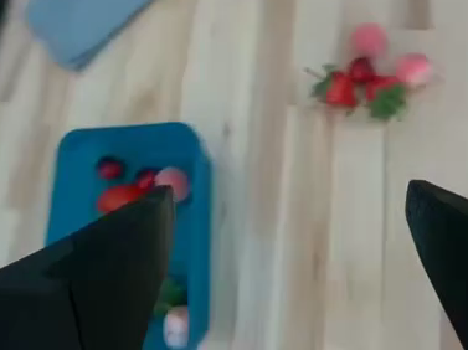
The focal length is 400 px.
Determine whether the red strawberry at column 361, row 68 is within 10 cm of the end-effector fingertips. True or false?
False

